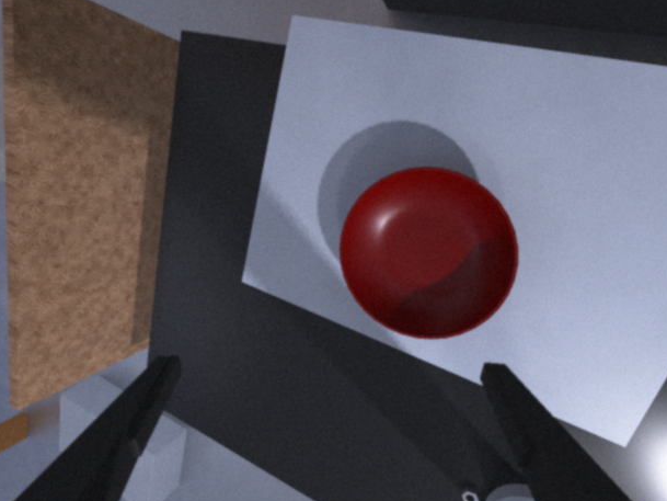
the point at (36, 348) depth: 56.2 cm.
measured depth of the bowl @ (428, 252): 40.0 cm.
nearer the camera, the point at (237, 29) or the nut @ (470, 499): The nut @ (470, 499).
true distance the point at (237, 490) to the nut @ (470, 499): 166.7 cm.
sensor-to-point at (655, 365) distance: 34.3 cm.
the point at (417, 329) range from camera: 38.8 cm.
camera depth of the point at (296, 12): 123.1 cm.
